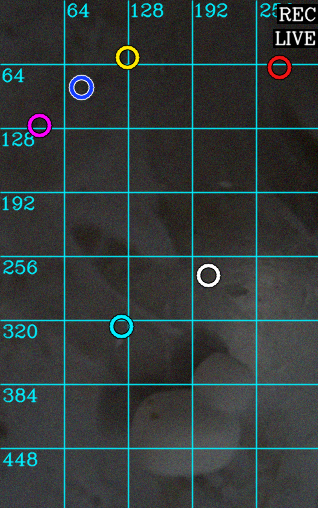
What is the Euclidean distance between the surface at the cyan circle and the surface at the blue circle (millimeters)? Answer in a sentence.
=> The distance is about 50 mm.
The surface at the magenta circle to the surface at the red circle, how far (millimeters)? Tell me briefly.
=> Close to 50 mm.
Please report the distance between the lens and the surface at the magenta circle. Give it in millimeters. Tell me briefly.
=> Approximately 72 mm.
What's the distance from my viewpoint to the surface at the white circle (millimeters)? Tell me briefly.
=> Somewhere near 88 mm.
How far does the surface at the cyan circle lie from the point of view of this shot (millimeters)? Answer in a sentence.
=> It's 86 mm away.
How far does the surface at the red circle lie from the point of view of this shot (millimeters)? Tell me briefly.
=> Around 79 mm.
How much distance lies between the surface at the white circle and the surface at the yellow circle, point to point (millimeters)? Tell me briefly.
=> Roughly 49 mm in a straight line.
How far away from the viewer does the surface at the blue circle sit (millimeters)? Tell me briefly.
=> Approximately 72 mm.
